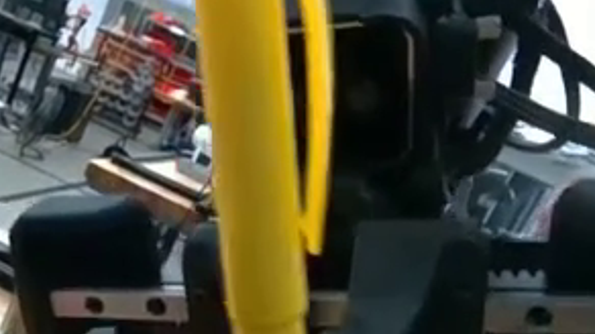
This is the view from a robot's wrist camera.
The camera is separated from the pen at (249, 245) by 9.7 cm.
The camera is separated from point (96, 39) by 526.0 cm.
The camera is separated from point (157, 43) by 536.4 cm.
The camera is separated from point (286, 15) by 17.4 cm.
